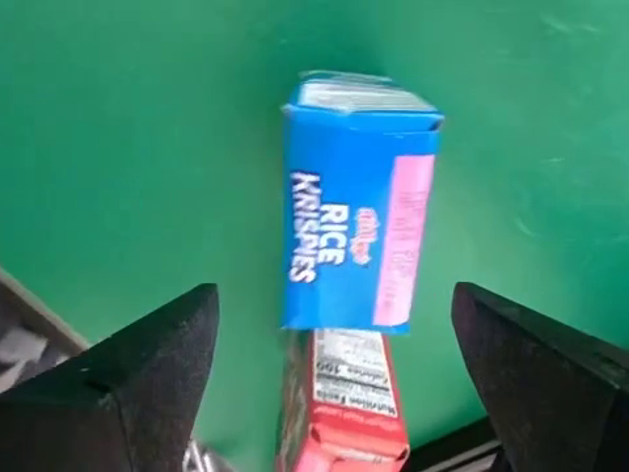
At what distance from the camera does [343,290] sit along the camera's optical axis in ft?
0.417

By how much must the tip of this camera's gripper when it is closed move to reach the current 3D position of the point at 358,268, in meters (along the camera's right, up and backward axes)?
(0.004, 0.009, -0.014)

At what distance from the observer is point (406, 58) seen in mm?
214

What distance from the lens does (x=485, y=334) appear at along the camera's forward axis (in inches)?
3.59

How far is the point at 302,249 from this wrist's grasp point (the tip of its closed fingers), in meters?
0.024

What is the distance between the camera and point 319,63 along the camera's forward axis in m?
0.216

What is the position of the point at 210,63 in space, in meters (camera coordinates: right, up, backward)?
(-0.054, 0.089, -0.219)

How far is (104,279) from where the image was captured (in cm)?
27.7

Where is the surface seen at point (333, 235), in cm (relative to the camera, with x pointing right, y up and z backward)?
(0.5, 0.0, -12.0)

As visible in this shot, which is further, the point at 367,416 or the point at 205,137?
the point at 205,137

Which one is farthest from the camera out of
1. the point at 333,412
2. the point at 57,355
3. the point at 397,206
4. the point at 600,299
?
the point at 57,355

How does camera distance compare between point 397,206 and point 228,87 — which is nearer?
point 397,206

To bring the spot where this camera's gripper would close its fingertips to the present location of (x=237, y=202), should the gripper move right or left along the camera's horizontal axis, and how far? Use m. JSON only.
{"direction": "left", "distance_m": 0.054}

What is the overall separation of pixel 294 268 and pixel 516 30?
0.171 m

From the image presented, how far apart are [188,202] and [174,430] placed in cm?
18.9

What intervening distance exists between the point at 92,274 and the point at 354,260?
0.221m

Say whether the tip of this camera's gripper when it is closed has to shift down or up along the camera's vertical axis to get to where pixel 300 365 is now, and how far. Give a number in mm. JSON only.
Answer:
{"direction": "down", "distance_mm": 46}

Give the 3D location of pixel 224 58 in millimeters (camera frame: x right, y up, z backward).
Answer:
(-46, 91, -217)

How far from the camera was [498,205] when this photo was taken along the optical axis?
24.4 cm

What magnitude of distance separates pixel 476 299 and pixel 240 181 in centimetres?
17.6

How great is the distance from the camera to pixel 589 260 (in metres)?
0.255

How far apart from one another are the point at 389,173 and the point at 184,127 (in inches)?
6.26

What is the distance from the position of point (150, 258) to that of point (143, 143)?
7.4cm

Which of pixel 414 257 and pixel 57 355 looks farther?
pixel 57 355

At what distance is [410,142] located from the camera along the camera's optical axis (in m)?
0.109

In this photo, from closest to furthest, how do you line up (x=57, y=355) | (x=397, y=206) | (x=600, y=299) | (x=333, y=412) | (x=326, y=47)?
(x=397, y=206) → (x=333, y=412) → (x=326, y=47) → (x=600, y=299) → (x=57, y=355)

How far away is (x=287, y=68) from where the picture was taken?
0.716 ft
